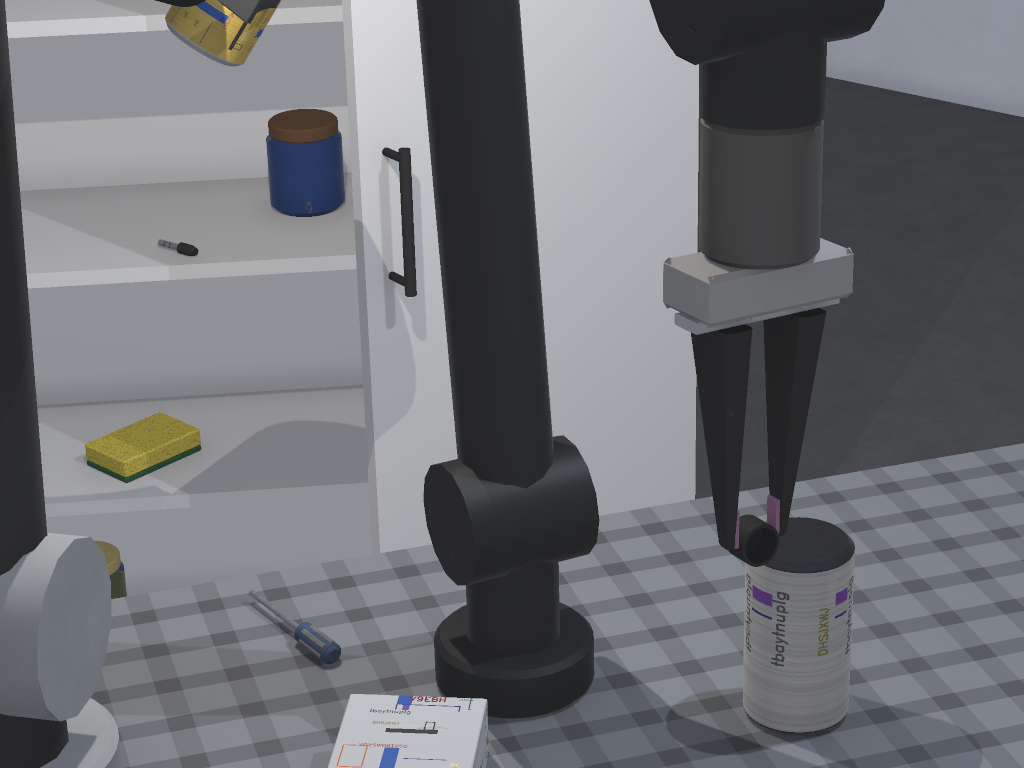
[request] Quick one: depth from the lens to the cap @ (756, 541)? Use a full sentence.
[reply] The camera sees the cap @ (756, 541) at a depth of 1.22m.
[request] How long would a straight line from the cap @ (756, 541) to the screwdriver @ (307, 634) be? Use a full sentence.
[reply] The screwdriver @ (307, 634) lies at a distance from the cap @ (756, 541) of about 0.45m.
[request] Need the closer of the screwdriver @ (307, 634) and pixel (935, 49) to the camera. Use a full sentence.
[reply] In the depth comparison of the screwdriver @ (307, 634) and pixel (935, 49), the closer one is the screwdriver @ (307, 634).
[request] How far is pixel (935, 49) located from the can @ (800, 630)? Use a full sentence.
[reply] The estimated distance from the can @ (800, 630) to pixel (935, 49) is 3.21m.
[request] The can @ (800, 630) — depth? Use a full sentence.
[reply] The depth at the can @ (800, 630) is 1.45m.
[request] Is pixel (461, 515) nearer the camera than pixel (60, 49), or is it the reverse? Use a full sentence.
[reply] Pixel (461, 515) and pixel (60, 49) differ in depth, and the closer of them is pixel (461, 515).
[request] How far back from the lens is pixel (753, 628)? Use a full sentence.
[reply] Seen from the camera, pixel (753, 628) lies at a depth of 1.47m.
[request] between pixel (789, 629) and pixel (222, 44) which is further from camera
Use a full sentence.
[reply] Of pixel (789, 629) and pixel (222, 44), the more distant from the viewpoint is pixel (222, 44).
